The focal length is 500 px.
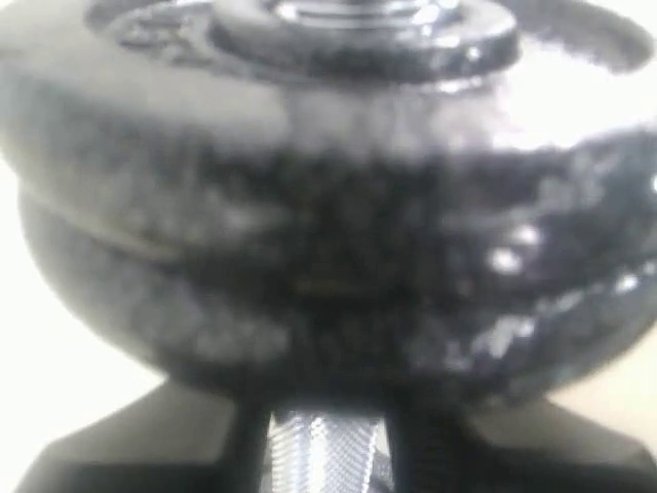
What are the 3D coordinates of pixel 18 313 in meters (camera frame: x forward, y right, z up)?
(0.261, -0.157, -0.046)

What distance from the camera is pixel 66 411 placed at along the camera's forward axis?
9.77 inches

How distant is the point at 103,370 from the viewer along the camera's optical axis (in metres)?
0.25

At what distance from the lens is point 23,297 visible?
0.26 metres

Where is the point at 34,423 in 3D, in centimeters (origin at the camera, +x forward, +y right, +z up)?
(24.7, -14.1, -9.7)

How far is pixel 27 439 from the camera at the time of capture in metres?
0.24

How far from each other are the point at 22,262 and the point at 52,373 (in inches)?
2.40

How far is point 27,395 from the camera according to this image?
0.25m

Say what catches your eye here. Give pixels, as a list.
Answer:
- plate (329,123)
- chrome rod (326,452)

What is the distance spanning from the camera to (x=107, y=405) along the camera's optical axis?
0.25 metres

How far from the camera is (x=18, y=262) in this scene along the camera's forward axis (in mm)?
268

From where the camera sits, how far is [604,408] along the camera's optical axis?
25.5cm
